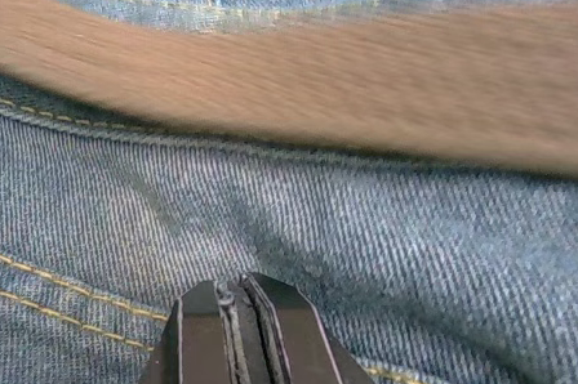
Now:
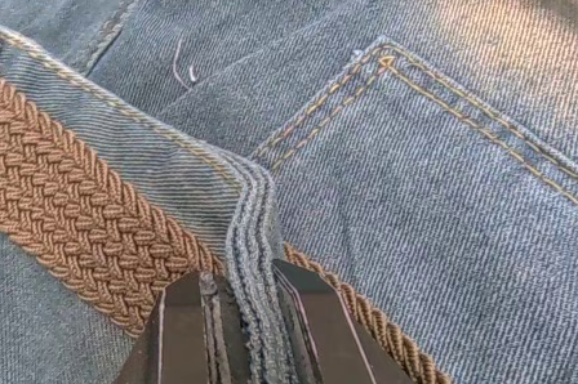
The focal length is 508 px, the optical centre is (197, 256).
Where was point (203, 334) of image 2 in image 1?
on the gripper
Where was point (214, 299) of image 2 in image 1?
on the gripper
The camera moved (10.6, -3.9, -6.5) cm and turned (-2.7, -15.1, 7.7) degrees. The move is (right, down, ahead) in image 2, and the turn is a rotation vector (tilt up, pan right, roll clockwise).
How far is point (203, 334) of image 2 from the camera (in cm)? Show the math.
Same point in image 1: it moves with the camera, so can't triangulate
Depth by eye ≈ 6.9 cm
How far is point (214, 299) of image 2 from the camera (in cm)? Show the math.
Same point in image 1: it moves with the camera, so can't triangulate
Depth by eye ≈ 7.8 cm
